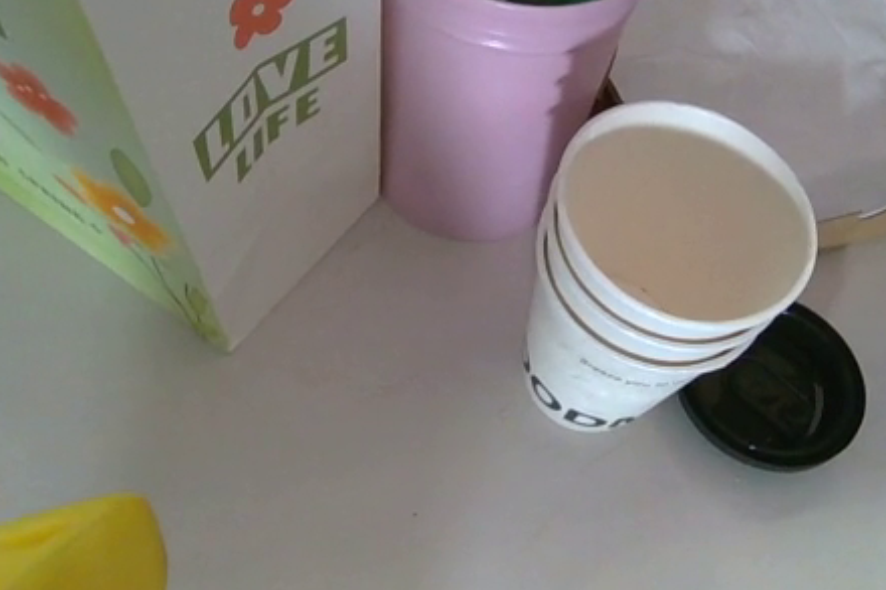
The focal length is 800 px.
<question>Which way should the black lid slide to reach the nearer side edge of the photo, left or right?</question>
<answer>Right</answer>
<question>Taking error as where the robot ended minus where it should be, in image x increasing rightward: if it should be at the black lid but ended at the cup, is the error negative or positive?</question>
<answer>Negative</answer>
